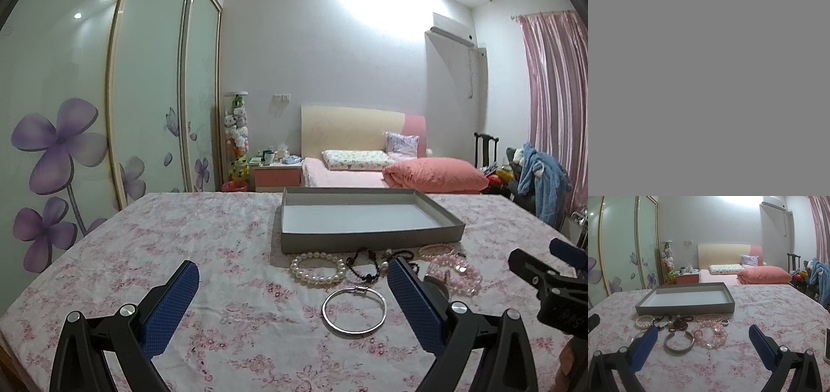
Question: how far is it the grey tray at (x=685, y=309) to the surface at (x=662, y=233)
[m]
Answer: about 2.406 m

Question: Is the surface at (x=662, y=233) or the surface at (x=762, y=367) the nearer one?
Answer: the surface at (x=762, y=367)

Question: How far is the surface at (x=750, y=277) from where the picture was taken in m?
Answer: about 1.231 m

